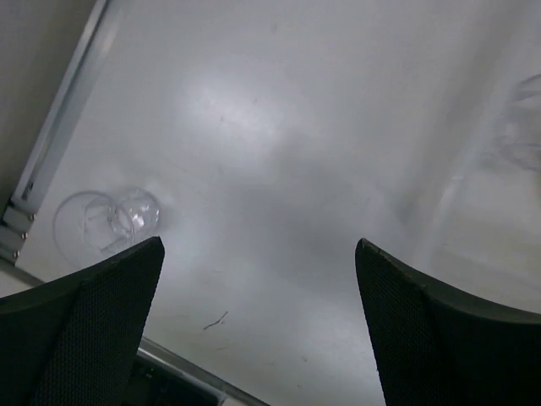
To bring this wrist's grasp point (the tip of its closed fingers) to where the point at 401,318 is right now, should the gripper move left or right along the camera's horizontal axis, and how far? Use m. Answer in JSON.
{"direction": "right", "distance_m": 0.043}

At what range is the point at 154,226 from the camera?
410 mm

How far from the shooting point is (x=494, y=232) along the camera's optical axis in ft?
1.293

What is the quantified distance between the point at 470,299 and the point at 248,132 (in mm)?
336

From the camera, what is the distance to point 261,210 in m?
0.402

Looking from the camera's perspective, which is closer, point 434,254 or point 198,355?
point 434,254

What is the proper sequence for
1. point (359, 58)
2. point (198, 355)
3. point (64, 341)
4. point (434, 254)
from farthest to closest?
point (198, 355) > point (434, 254) > point (359, 58) > point (64, 341)

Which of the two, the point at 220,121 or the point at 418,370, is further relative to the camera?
the point at 220,121

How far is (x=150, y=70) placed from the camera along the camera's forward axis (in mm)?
382

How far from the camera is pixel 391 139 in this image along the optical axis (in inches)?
15.07

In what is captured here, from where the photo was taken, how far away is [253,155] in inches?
15.43

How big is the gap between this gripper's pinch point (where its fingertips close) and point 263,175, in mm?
251

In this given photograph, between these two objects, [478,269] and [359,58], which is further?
[478,269]

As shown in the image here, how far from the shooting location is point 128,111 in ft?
1.280

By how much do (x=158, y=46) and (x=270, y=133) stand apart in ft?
0.531

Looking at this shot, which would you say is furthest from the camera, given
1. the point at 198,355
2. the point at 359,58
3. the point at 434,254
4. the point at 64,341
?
the point at 198,355

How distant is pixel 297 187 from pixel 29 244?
13.80 inches

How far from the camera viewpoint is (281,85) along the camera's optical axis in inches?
14.89

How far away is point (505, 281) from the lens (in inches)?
15.87

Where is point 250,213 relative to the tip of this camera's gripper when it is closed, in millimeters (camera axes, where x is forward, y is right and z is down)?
(254, -18, -8)

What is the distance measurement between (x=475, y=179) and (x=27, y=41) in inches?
20.48

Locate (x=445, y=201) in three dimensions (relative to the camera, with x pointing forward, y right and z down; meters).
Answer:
(0.391, 0.208, -0.005)

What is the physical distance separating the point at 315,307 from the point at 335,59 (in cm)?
29.7

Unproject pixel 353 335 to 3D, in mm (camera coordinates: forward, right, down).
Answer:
(422, 106, 165)

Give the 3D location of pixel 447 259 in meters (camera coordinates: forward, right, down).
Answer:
(0.402, 0.216, 0.065)

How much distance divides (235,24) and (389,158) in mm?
232

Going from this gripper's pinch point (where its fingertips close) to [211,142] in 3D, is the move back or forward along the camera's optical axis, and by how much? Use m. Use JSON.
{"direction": "forward", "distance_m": 0.242}
